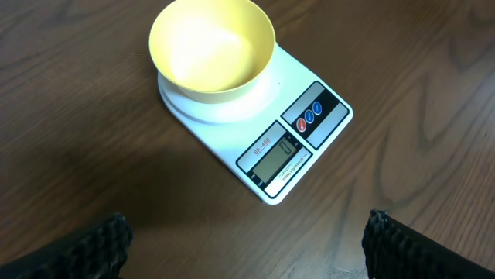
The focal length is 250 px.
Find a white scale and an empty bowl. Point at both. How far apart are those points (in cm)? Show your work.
White scale: pixel (298, 147), depth ≈ 27.4 cm
Empty bowl: pixel (213, 50), depth ≈ 28.0 cm
Offset in the image plane ≈ 14.3 cm
Depth offset = 28.0 - 27.4 = 0.6 cm
Distance = √(offset in the image plane² + depth offset²) = √(14.3² + 0.6²) = 14.3 cm
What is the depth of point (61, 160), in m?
0.27
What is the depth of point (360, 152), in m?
0.29
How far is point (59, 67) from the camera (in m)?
0.31
